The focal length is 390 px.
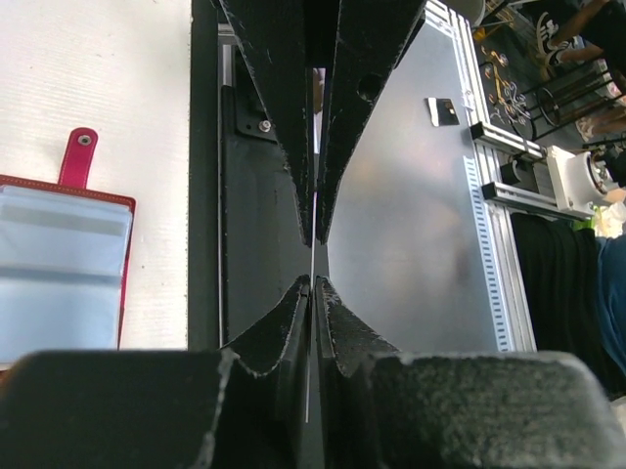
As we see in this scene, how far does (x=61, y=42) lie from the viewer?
352mm

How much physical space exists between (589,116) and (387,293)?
342.8cm

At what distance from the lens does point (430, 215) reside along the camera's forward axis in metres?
0.604

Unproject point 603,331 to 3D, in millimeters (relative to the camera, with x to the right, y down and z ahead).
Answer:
(618, 195, 811)

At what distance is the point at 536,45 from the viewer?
2891 mm

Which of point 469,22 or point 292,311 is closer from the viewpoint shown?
point 292,311

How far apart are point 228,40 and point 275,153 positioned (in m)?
0.151

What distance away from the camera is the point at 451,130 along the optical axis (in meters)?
0.703

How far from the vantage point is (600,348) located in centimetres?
80.2

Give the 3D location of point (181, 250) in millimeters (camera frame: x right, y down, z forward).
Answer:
(-129, 10, 370)

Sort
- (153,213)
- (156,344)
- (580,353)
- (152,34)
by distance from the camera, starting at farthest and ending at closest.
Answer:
1. (580,353)
2. (152,34)
3. (153,213)
4. (156,344)

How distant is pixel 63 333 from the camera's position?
0.293 meters

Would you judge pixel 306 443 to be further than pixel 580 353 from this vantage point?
No

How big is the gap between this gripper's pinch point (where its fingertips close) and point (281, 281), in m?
0.275

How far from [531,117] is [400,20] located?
3.067 m

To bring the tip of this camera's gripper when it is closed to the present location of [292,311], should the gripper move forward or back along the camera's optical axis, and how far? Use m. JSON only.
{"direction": "back", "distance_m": 0.045}

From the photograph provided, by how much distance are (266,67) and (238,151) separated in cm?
32.8

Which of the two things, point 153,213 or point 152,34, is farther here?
point 152,34

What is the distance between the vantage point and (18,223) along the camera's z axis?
0.293 m

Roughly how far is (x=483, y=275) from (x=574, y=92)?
9.836 feet

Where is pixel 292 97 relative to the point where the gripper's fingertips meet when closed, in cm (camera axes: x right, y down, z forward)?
(-0.5, -6.3, -2.8)

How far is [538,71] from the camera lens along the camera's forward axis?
9.716 ft

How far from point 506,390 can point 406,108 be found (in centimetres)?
66.4

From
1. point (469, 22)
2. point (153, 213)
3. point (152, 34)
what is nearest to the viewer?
point (153, 213)

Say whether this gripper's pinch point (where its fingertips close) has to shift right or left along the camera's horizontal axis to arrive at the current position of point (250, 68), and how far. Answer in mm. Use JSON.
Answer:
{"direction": "left", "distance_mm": 18}

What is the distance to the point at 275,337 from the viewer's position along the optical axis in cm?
8.6

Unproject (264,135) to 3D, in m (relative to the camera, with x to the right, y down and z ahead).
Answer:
(-0.059, -0.124, 0.451)
